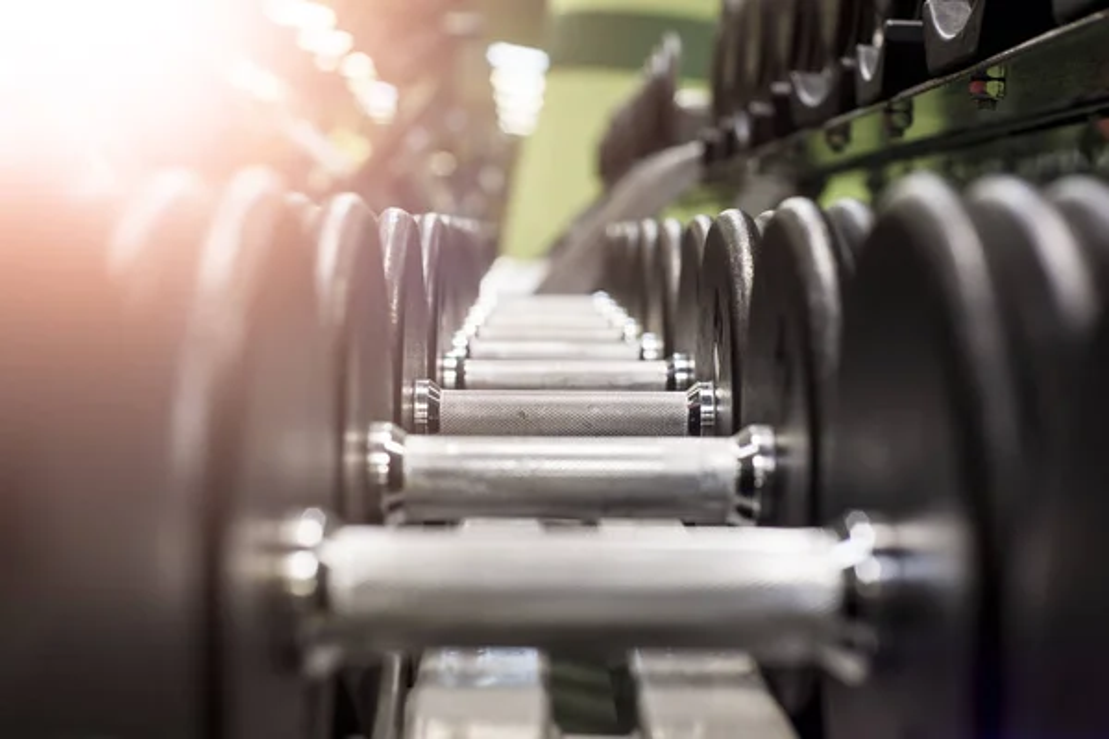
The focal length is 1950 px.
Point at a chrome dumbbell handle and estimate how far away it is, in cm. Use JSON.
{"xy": [583, 590], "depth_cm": 56.9}
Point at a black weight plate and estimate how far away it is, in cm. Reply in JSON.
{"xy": [795, 379], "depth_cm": 66.7}
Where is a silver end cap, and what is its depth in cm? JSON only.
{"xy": [755, 470], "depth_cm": 68.8}
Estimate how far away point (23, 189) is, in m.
0.540
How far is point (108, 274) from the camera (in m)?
0.525
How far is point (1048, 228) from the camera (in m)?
0.513
